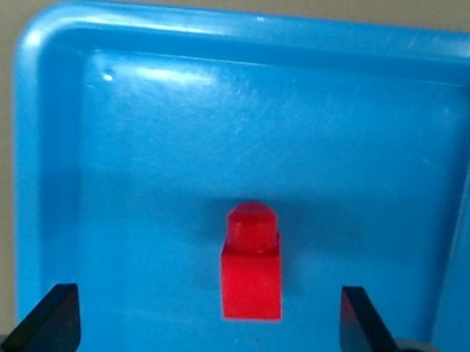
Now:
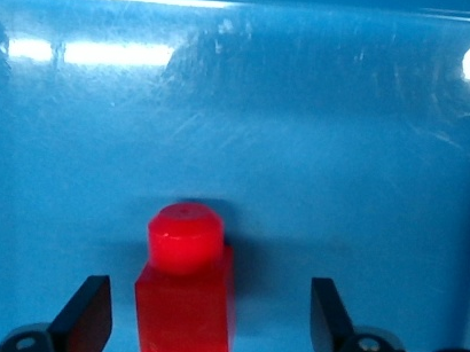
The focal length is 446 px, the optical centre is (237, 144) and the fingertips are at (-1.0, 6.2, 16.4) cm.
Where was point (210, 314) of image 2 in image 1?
[268, 278]
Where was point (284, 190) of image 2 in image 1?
[317, 195]
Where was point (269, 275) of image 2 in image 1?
[305, 252]
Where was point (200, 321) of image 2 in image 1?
[261, 282]
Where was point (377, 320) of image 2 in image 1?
[379, 288]
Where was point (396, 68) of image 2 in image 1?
[393, 113]
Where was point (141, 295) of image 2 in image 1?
[223, 263]
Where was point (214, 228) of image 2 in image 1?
[271, 221]
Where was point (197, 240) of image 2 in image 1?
[260, 228]
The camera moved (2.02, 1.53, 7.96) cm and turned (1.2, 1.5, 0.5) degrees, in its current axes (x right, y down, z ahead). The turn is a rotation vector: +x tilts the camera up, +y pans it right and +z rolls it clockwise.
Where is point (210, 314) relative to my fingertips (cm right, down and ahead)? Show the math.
Match in image 1: (268, 278)
Lens distortion: small
Without the rotation = (268, 278) rotated by (-1.2, -1.5, -0.5) degrees = (258, 288)
Disparity in x = 258 - 210 = 48 px
Pixels from centre = 258 - 237 = 21 px
Depth = (focal length * move right - pixels from centre * move ahead) / disparity = (446 * 2.02 - 21 * 7.96) / 48 = (900.92 - 167.16) / 48 = 733.76 / 48 = 15.3 cm
Right of the camera = (x - centre x) * depth / focal length = (210 - 237) * 15.3 / 446 = -0.9 cm
Down from the camera = (y - centre y) * depth / focal length = (314 - 144) * 15.3 / 446 = 5.8 cm
Offset = (right, down, depth) - fingertips = (-0.9, 5.8, 15.3) - (-1.0, 6.2, 16.4) = (0.1, -0.4, -1.1) cm
Between the fingers? yes
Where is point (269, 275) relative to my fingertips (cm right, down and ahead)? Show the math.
Match in image 1: (305, 252)
Lens distortion: small
Without the rotation = (305, 252) rotated by (-1.2, -1.5, -0.5) degrees = (294, 261)
Disparity in x = 294 - 269 = 25 px
Pixels from centre = 294 - 237 = 57 px
Depth = (focal length * move right - pixels from centre * move ahead) / disparity = (446 * 2.02 - 57 * 7.96) / 25 = (900.92 - 453.72) / 25 = 447.2 / 25 = 17.9 cm
Right of the camera = (x - centre x) * depth / focal length = (269 - 237) * 17.9 / 446 = 1.3 cm
Down from the camera = (y - centre y) * depth / focal length = (275 - 144) * 17.9 / 446 = 5.3 cm
Offset = (right, down, depth) - fingertips = (1.3, 5.3, 17.9) - (-1.0, 6.2, 16.4) = (2.3, -0.9, 1.5) cm
Between the fingers? no
